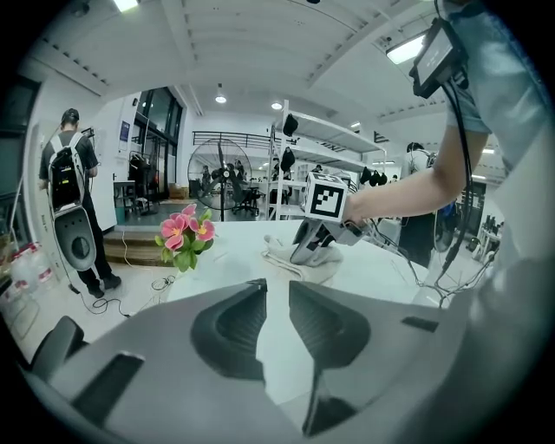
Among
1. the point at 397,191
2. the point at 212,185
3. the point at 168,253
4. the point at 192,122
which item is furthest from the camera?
the point at 192,122

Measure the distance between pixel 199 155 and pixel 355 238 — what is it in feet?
4.720

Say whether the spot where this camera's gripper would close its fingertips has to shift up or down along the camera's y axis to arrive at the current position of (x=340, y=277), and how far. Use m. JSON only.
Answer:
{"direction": "down", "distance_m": 0.092}

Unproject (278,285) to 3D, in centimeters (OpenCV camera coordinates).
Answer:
(0.4, 14.1, 25.8)

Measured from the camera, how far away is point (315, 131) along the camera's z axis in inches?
68.45

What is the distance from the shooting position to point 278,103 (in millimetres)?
5065

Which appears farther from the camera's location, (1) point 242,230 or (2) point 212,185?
(2) point 212,185

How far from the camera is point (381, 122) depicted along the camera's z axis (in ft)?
6.883

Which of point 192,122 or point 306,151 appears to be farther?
point 192,122

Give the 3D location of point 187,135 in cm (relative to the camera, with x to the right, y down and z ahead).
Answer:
(-439.9, -413.1, 507.5)

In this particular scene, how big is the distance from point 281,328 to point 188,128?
26.386ft

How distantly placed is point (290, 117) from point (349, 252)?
150.2 centimetres

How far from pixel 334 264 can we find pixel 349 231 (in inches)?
5.28

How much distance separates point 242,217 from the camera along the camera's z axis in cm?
266.8

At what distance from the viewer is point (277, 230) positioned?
61.5 centimetres

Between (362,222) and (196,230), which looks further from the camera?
(362,222)

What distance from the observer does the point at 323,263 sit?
1.062 feet

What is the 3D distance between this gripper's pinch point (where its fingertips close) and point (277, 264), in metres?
0.229

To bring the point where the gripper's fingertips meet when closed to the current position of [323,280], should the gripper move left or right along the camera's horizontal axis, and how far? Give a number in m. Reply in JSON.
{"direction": "right", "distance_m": 0.099}

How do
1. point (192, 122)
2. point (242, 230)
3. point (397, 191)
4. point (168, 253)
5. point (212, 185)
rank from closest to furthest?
1. point (168, 253)
2. point (397, 191)
3. point (242, 230)
4. point (212, 185)
5. point (192, 122)

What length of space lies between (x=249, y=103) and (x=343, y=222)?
7.676m

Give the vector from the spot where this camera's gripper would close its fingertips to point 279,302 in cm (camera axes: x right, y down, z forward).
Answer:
(-0.3, 9.8, 10.5)

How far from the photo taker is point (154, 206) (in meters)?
2.933

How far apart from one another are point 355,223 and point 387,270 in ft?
0.740

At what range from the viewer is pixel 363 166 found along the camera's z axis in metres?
1.794

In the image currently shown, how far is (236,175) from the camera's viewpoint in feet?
4.836

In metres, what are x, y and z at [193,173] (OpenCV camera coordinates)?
(-0.835, -0.457, 1.152)
